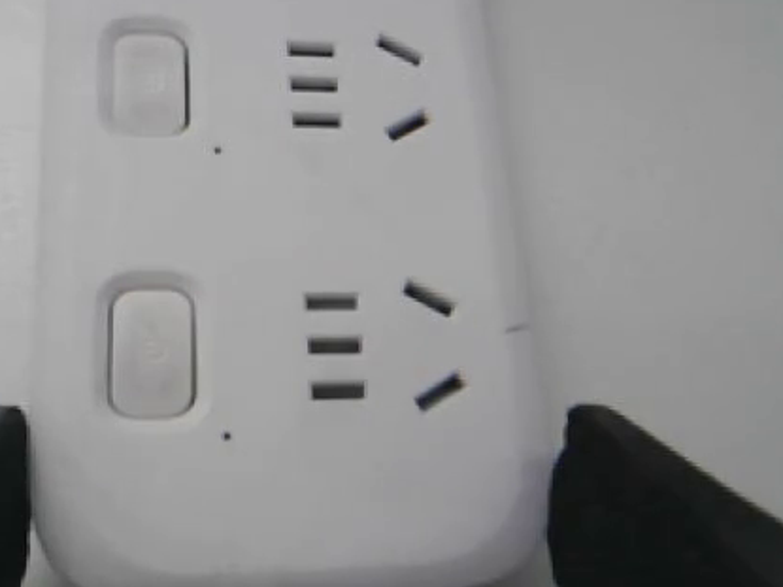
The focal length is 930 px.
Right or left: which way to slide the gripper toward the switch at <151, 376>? Left
